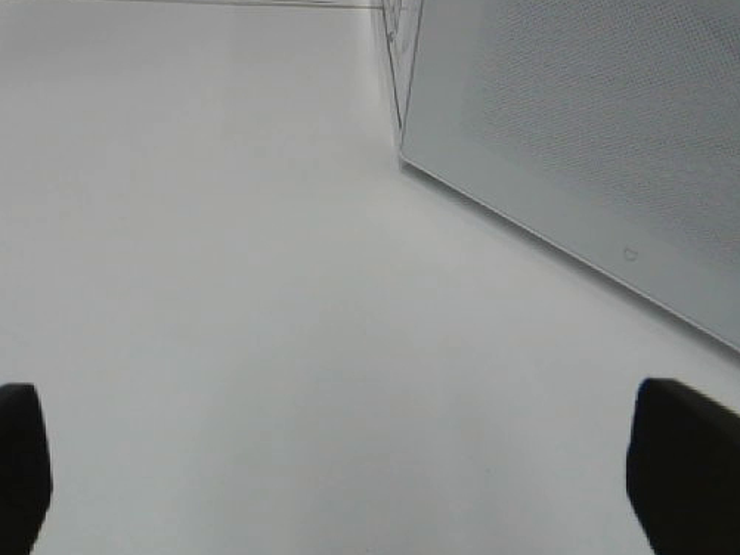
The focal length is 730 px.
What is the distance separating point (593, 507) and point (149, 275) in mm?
285

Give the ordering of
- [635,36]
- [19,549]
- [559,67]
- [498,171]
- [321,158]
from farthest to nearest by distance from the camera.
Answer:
1. [321,158]
2. [498,171]
3. [559,67]
4. [635,36]
5. [19,549]

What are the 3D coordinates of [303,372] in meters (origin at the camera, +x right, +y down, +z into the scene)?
(-0.038, 0.054, 0.415)

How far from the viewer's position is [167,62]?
0.603 metres

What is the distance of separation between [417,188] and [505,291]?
106 mm

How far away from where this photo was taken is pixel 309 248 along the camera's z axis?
47.7 centimetres

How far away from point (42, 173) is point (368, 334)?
265mm

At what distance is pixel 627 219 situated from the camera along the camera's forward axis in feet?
1.334

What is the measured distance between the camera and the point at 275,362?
41.8cm

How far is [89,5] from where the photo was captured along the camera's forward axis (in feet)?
2.146

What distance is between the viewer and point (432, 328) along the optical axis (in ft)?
1.448

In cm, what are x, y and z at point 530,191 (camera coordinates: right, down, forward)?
(9.6, -5.2, 44.0)

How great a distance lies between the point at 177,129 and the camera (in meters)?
0.548

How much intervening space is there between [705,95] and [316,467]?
25.5cm

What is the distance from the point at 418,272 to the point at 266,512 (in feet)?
0.591

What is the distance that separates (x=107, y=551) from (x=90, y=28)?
0.466 m

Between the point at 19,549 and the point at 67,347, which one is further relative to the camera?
the point at 67,347

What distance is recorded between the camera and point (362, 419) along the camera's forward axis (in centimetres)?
39.8

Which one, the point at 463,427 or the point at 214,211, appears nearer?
the point at 463,427

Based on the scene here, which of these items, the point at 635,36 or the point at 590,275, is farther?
the point at 590,275

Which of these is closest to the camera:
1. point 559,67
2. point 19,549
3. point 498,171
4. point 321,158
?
point 19,549

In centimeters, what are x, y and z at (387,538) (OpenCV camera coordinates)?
(0.8, 12.4, 35.7)

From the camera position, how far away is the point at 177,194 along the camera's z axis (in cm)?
50.2
